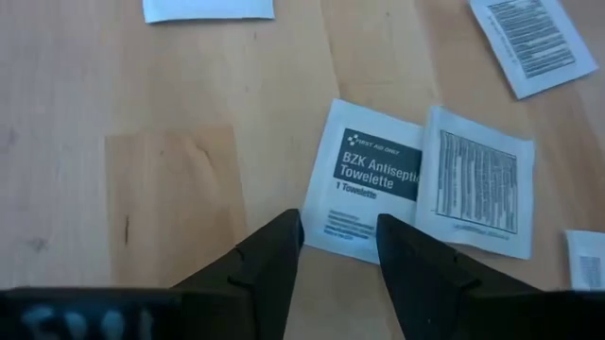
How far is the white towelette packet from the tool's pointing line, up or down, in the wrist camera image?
A correction of 11 mm up.
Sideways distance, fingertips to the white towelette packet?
15 mm to the right or so.
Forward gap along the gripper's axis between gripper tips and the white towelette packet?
It's 11 mm.
